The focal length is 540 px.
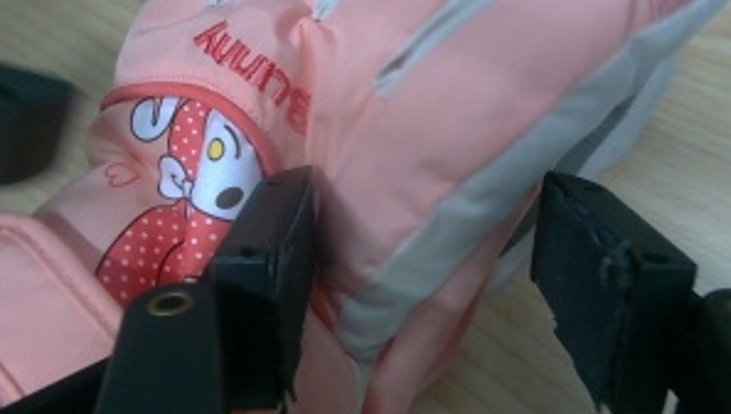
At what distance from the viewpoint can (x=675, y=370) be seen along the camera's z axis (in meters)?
0.070

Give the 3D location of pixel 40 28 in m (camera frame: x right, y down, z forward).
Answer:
(-0.132, -0.073, 0.215)

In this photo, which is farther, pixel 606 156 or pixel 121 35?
pixel 121 35

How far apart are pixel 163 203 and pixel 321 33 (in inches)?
1.56

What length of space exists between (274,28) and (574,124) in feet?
0.168

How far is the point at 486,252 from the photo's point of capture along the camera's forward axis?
0.321 feet

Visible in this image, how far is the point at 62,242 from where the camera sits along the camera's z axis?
8.7 centimetres

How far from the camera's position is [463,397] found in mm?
145

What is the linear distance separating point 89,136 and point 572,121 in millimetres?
88

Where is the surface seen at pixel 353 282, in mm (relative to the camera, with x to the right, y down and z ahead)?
(-2, 13, 91)

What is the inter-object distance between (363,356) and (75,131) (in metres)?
0.153

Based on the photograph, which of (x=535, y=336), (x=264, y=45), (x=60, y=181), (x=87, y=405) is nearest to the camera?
(x=87, y=405)

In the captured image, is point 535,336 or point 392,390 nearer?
point 392,390

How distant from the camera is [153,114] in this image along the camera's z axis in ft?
0.301

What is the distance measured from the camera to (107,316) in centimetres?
8.0

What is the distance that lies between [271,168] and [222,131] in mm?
10

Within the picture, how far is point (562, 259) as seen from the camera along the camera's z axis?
0.087 meters

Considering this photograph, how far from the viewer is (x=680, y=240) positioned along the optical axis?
0.148m

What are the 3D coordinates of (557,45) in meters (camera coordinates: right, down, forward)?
(0.029, -0.024, 0.078)

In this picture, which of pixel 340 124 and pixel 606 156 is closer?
pixel 340 124

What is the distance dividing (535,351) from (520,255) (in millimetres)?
26

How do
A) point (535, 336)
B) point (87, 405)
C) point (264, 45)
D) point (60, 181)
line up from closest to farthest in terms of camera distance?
1. point (87, 405)
2. point (264, 45)
3. point (535, 336)
4. point (60, 181)

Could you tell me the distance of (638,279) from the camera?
0.219ft
